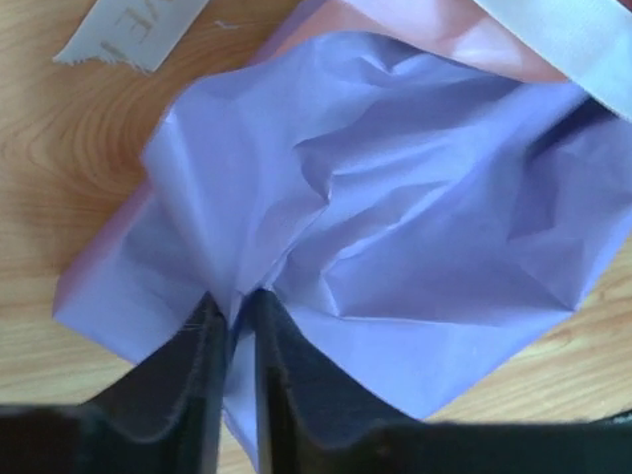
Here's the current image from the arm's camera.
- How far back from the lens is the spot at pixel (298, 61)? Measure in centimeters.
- 13.9 cm
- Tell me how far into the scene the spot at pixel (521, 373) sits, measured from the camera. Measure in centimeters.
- 27.6 cm
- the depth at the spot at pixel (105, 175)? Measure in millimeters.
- 164 mm
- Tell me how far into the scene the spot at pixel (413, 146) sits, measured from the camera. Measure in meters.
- 0.149 m
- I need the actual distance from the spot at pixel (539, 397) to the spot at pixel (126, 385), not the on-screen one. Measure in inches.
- 9.8 in
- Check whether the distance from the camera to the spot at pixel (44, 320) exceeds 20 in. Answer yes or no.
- no
